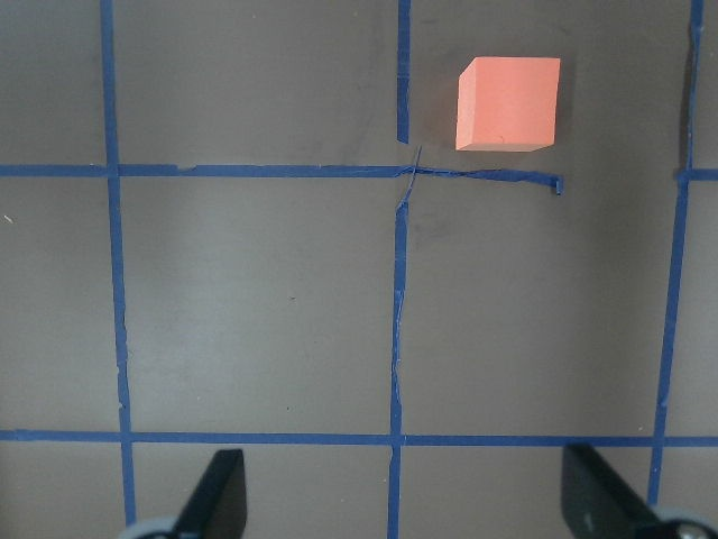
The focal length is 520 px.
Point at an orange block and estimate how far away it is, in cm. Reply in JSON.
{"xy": [507, 94], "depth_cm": 37.2}
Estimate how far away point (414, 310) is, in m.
0.457
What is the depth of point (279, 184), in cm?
44.2
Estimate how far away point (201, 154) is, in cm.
43.9
